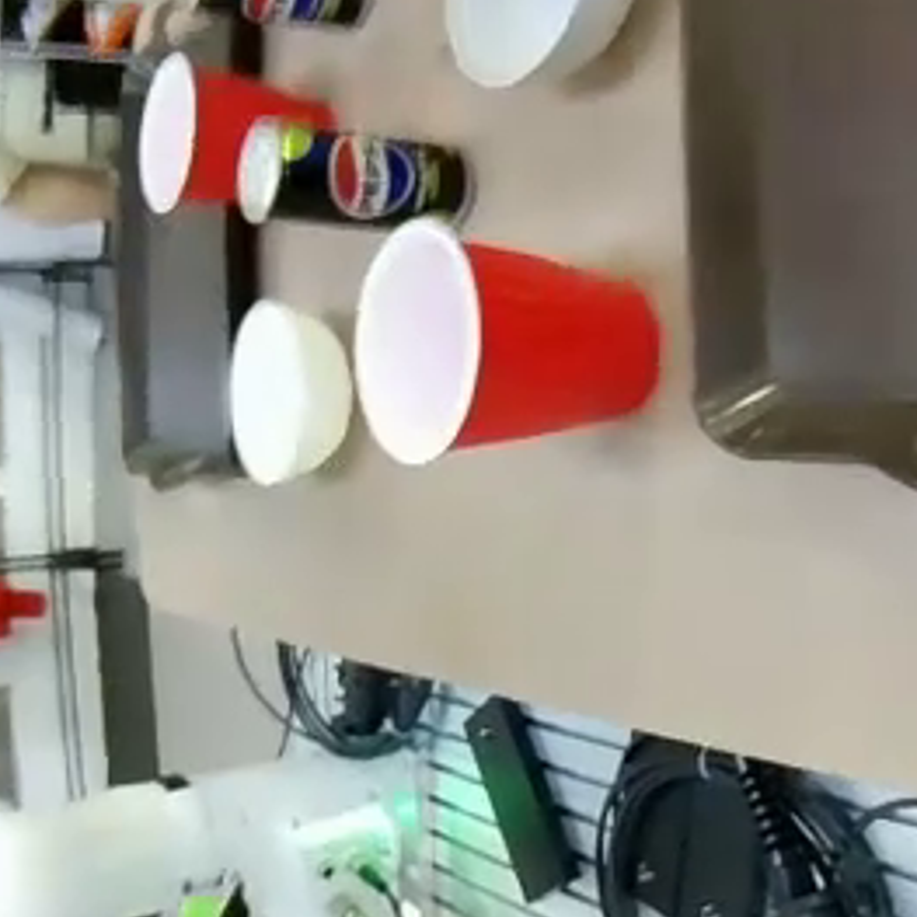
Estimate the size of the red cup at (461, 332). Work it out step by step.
True size ~ 12.7 cm
Opposite edges: (357, 356), (639, 292)
Size in pixels = sqrt((639 - 357)**2 + (356 - 292)**2) = 289 px
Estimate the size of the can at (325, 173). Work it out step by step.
True size ~ 12.5 cm
Opposite edges: (238, 169), (472, 182)
Size in pixels = sqrt((472 - 238)**2 + (182 - 169)**2) = 234 px
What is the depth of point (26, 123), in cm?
375.7
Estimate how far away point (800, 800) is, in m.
0.68
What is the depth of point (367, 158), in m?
0.62
